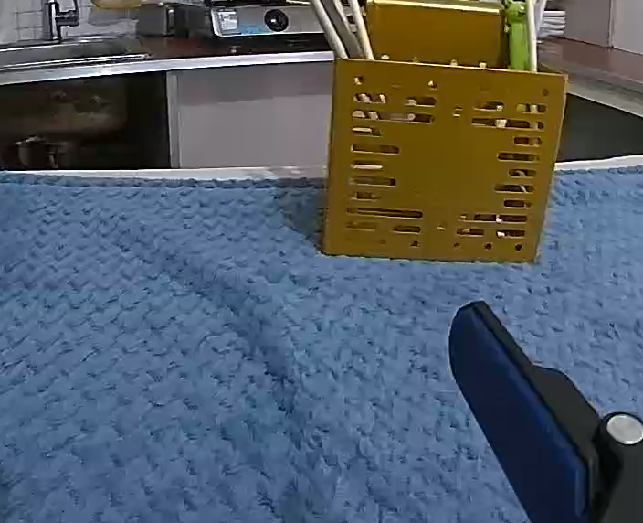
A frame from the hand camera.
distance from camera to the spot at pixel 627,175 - 52 cm
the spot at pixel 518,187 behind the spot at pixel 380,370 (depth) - 8 cm
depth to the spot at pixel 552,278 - 35 cm
